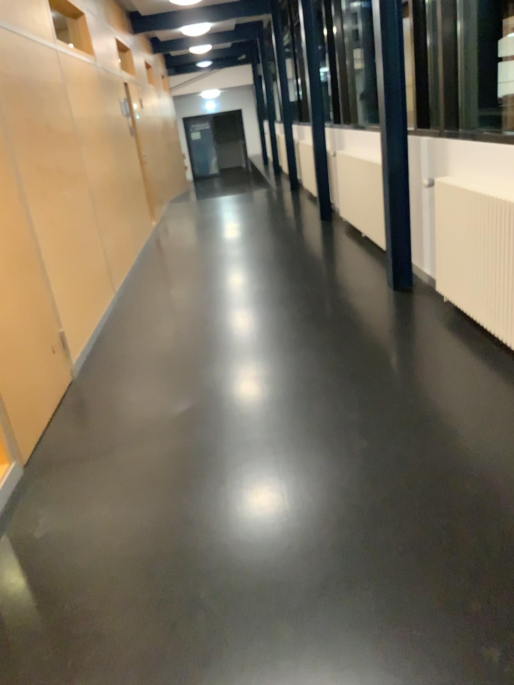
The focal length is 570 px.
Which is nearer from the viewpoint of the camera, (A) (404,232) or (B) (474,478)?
(B) (474,478)

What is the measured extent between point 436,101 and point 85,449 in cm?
299

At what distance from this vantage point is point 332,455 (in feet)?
8.00

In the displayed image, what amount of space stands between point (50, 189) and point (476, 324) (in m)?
2.85

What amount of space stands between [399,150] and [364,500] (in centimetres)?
278

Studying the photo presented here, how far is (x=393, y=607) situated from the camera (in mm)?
1670

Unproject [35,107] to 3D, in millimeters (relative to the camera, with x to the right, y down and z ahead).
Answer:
(-1417, -1463, 3678)

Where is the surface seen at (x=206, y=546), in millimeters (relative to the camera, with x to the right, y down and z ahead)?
(-175, 742, 2018)

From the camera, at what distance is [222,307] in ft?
14.7

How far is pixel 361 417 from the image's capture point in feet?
8.83

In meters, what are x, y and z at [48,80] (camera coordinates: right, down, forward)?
(-1.49, -1.83, 4.11)

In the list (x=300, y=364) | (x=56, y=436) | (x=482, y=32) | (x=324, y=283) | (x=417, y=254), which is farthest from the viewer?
(x=324, y=283)

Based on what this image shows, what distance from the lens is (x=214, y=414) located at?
2914 millimetres

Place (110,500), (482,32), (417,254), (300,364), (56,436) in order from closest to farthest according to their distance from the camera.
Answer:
(110,500) → (56,436) → (300,364) → (482,32) → (417,254)

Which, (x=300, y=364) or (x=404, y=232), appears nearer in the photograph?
(x=300, y=364)

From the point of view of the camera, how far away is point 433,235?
3.49 m

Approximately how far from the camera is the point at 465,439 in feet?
7.89

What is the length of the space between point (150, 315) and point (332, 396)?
2094 mm

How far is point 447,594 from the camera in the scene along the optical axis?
169cm

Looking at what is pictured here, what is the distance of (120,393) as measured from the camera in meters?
3.31

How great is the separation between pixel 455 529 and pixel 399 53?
10.4ft

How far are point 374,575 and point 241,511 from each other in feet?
1.90

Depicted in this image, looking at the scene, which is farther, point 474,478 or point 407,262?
point 407,262
